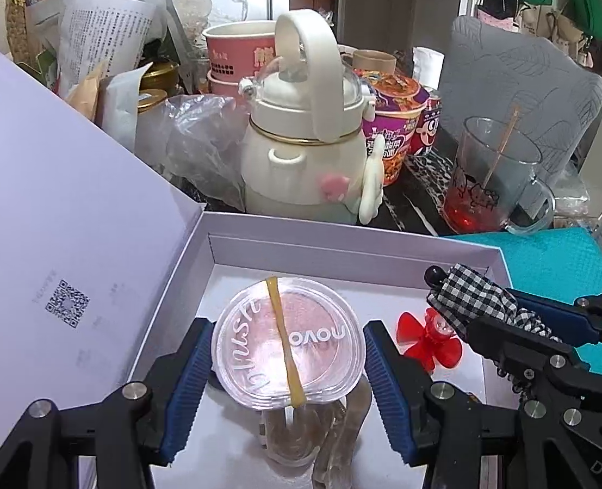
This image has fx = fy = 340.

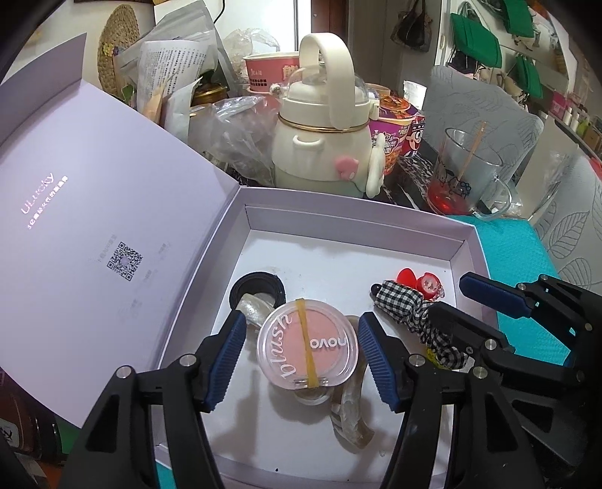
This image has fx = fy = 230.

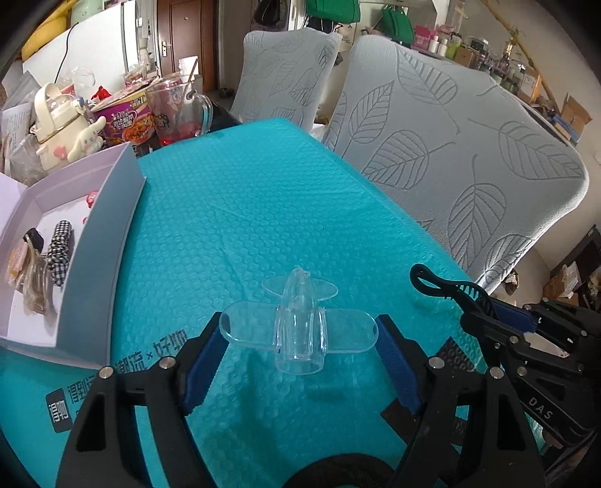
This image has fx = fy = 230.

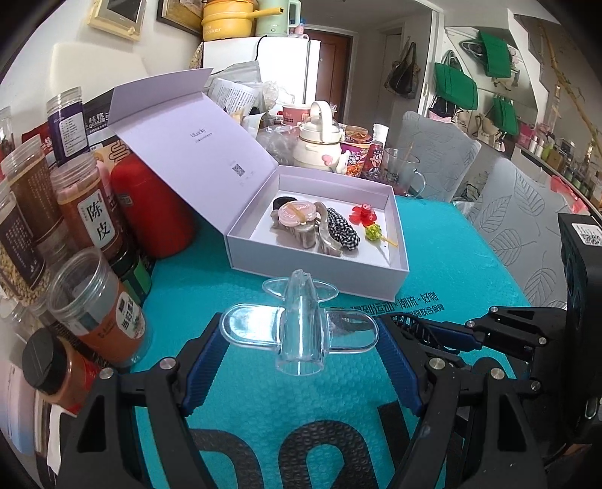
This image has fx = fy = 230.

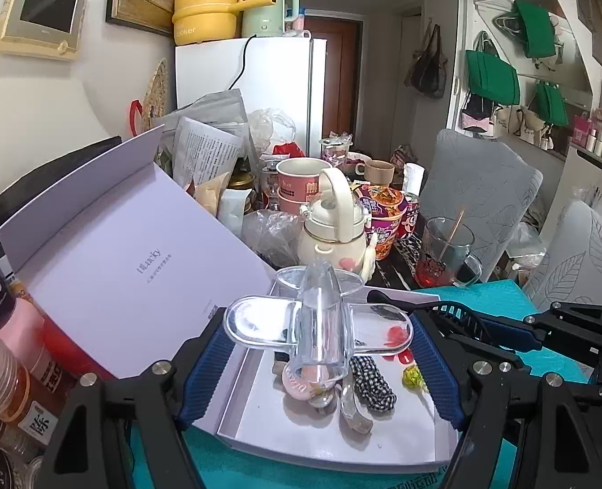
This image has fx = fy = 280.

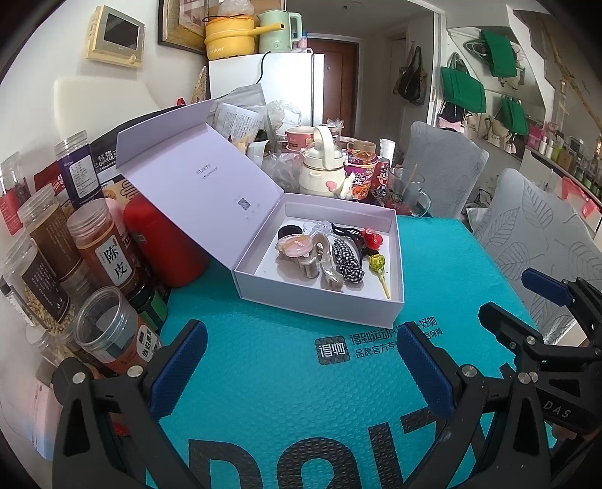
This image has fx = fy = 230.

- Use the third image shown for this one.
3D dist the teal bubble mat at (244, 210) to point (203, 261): 6.2 cm.
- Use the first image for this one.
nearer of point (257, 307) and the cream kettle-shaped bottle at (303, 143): Point (257, 307).
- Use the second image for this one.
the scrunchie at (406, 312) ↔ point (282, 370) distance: 10.5 cm.
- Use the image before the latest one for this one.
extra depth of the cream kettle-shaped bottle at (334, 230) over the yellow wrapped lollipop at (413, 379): 6.4 cm.
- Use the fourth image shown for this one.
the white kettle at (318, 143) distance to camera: 39.1 cm.
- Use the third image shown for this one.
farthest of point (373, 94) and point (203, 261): Point (373, 94).
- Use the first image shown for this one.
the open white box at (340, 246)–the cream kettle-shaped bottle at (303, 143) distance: 7.5 cm.
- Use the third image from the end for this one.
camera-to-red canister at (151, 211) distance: 25.1 cm.
